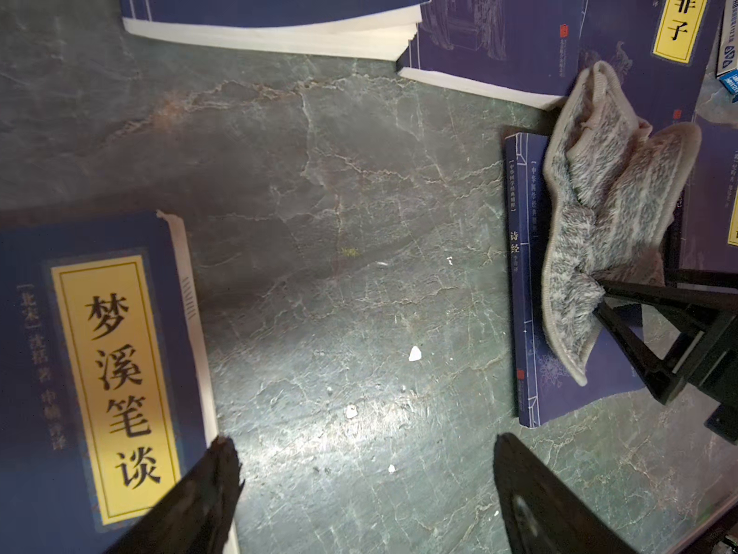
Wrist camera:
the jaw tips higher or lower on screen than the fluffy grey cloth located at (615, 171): lower
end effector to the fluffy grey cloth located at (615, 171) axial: 16 cm
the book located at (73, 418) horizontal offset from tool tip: left: 11 cm
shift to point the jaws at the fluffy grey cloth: right: 17 cm, up: 5 cm
